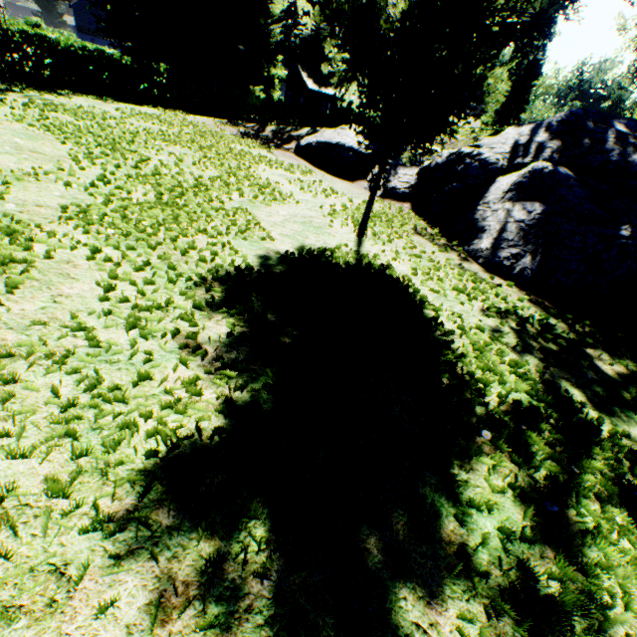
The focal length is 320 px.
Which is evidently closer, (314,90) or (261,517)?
(261,517)

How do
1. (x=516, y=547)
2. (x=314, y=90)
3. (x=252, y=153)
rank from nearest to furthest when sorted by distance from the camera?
(x=516, y=547)
(x=252, y=153)
(x=314, y=90)

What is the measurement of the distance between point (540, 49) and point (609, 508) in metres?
47.1

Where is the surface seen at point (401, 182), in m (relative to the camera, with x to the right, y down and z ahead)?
(2.34, -3.82, 8.95)

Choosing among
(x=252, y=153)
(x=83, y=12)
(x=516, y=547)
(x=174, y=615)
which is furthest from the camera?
(x=83, y=12)

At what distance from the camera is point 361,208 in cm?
738

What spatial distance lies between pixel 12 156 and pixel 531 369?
7974 mm

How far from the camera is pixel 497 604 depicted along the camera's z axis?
157 cm

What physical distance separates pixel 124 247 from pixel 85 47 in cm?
6323

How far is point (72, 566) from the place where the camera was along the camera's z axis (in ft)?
4.31

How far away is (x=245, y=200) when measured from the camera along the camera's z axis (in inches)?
238

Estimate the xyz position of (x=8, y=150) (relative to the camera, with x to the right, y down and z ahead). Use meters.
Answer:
(-5.04, -2.73, 5.18)

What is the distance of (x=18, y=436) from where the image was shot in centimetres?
165

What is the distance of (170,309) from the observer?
2.93 metres

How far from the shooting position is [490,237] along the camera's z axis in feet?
20.2

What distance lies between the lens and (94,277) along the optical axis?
10.0ft

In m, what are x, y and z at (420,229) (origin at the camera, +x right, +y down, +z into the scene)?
(2.31, -2.02, 7.22)

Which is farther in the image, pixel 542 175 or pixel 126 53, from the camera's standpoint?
pixel 126 53

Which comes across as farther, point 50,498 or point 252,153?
point 252,153

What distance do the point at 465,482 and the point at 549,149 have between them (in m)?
7.84

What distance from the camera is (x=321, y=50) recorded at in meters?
55.2

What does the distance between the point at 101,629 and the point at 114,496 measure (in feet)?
1.61

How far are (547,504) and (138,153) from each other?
28.2ft
